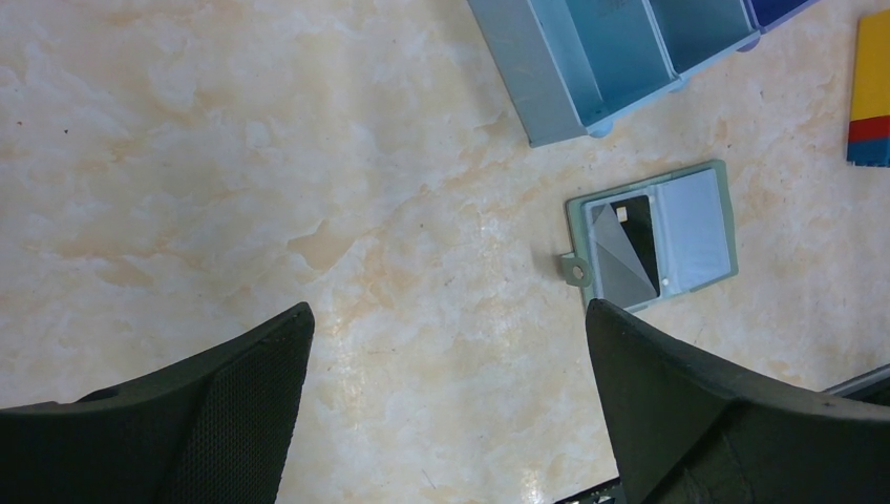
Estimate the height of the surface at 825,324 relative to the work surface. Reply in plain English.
The surface at 825,324 is 0.0 in above the work surface.
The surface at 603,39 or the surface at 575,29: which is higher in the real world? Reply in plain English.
Of the surface at 603,39 and the surface at 575,29, the surface at 603,39 is higher.
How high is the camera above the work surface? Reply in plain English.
The camera is 12.2 in above the work surface.
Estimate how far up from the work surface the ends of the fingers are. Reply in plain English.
The tool tip's height over the work surface is 6.7 in.
